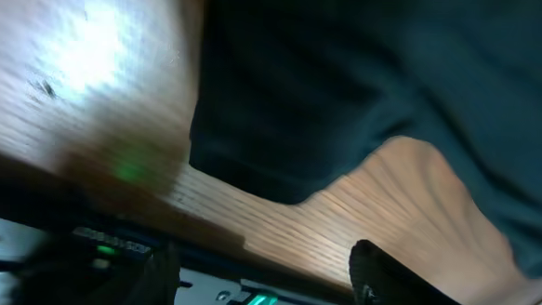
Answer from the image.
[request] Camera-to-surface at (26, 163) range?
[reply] It's 15.7 cm away.
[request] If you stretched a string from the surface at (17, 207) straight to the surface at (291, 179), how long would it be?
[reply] My estimate is 15.3 cm.
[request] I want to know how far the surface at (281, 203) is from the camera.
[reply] Estimated at 21.9 cm.
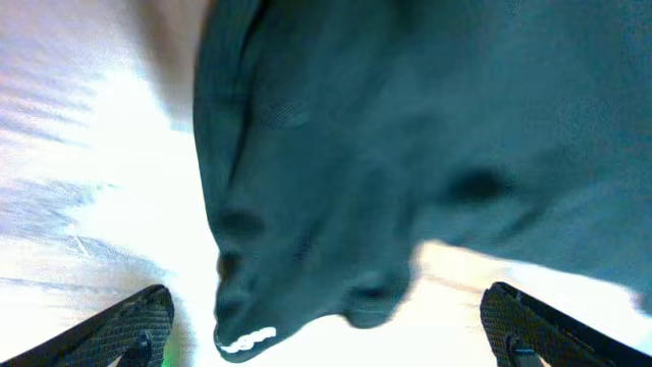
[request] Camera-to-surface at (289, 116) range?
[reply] It's 15.8 cm away.
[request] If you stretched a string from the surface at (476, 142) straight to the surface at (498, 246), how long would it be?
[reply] My estimate is 9.0 cm.
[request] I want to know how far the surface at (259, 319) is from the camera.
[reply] Estimated at 21.1 cm.
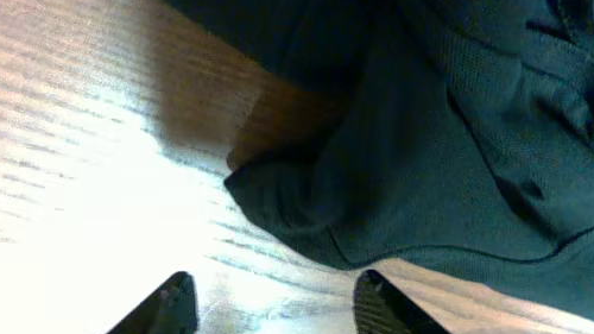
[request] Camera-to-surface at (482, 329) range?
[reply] It's 19.8 cm away.
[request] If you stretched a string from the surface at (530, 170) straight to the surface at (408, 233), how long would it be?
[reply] My estimate is 5.3 cm.
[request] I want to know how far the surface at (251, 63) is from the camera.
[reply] Estimated at 13.1 cm.
